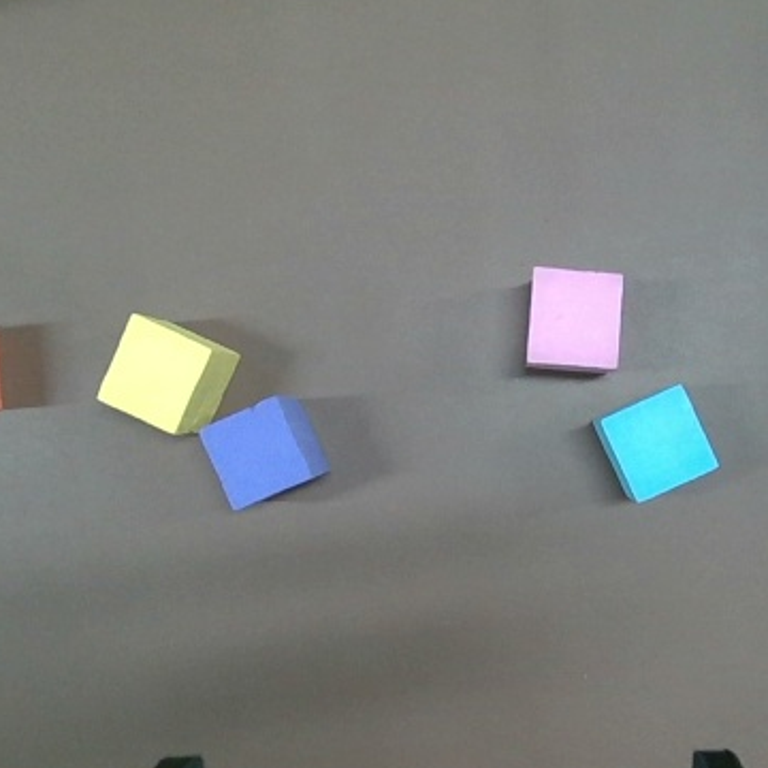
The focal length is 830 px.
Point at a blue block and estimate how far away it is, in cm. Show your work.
Position in the image: (656, 442)
Opposite edges: (613, 464), (701, 424)
Apparent size = sqrt((701 - 613)**2 + (464 - 424)**2) = 97 px
Physical size ~ 6.2 cm
Depth = focal length * physical size / apparent size = 830 * 6.2 / 97 = 53.1 cm
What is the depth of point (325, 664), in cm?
61.1
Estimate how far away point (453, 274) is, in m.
0.596
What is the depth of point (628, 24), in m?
0.584
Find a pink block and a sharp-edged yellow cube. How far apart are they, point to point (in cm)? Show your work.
Pink block: at (574, 304), depth ~ 53.6 cm
Sharp-edged yellow cube: at (167, 378), depth ~ 54.3 cm
Gap across the image ~ 27.2 cm
Depth gap = 54.3 - 53.6 = 0.7 cm
Straight-line distance = sqrt(gap across the image**2 + depth gap**2) = sqrt(27.2**2 + 0.7**2) = 27.2 cm
